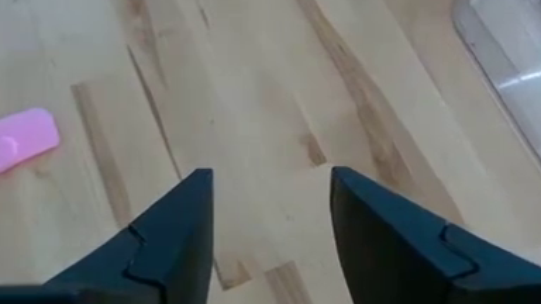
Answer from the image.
From this vantage point, how far off is the point at (159, 28)?
Answer:
300 mm
Is the point at (441, 213) out past 490 mm from the camera?
Answer:
Nope
Estimate depth: the point at (128, 20).
Answer:
300 mm
Find the distance between the point at (359, 290) and the camera.
Answer:
93 mm
